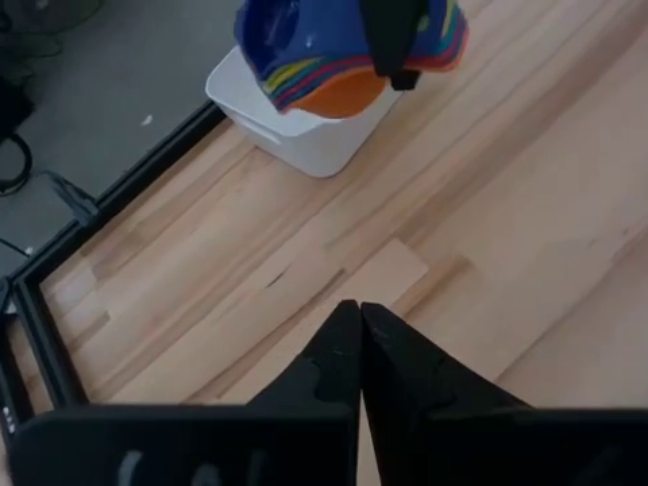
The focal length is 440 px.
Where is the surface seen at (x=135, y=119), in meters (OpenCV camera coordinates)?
(-0.800, -0.524, 1.851)

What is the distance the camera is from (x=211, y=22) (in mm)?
1963

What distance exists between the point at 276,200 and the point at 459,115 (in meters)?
0.191

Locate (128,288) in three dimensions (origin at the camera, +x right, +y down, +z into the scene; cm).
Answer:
(-19.8, 4.6, 44.0)

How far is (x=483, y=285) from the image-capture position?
13.25 inches

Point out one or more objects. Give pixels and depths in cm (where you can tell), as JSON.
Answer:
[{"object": "nested rainbow measuring cups", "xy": [340, 54], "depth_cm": 21.3}, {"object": "white basket", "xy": [292, 128]}]

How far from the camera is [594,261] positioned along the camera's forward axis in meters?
0.319

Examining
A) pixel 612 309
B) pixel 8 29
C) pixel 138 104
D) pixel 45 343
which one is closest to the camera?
pixel 612 309

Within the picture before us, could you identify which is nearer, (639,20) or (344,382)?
(344,382)

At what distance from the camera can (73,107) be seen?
202.7 centimetres

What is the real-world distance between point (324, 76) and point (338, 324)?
0.173m

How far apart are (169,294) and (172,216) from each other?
0.289 ft

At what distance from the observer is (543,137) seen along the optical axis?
1.220 ft

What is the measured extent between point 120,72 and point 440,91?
6.662 feet

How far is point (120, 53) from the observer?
6.859 ft

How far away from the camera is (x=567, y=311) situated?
1.021 feet

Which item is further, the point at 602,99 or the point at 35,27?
the point at 35,27

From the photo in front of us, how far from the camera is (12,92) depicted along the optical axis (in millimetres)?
2086
